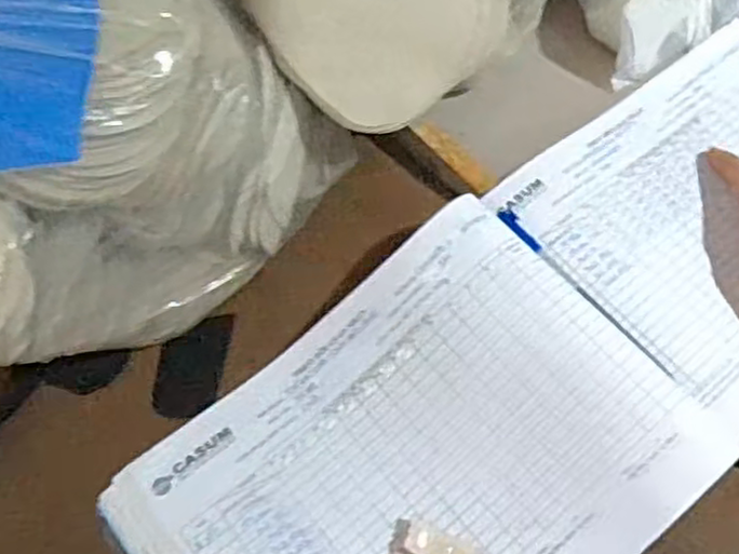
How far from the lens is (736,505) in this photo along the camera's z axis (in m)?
0.40

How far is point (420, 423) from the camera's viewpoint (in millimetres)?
418

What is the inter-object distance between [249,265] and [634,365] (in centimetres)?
22.8

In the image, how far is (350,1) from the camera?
390 millimetres

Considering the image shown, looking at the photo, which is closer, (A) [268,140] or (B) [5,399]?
(A) [268,140]

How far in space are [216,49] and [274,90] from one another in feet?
0.12

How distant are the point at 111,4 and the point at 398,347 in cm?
22.4

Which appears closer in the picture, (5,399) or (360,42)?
(360,42)

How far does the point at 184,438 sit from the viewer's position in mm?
434

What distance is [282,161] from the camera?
0.42 m

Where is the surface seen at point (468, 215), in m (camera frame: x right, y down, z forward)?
(0.060, -0.036, 0.449)

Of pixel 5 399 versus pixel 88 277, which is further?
pixel 5 399

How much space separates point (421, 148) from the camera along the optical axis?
0.51 meters

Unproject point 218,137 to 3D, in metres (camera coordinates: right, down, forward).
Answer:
(-0.072, -0.068, 0.380)

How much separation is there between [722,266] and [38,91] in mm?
379

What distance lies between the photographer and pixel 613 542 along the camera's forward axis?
376 millimetres

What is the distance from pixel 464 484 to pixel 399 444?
4.1 centimetres

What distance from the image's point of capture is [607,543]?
0.38m

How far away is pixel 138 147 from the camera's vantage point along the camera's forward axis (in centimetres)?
35.2

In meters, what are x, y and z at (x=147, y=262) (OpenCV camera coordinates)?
(-0.115, -0.007, 0.410)

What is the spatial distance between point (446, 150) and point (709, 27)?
22.3 centimetres
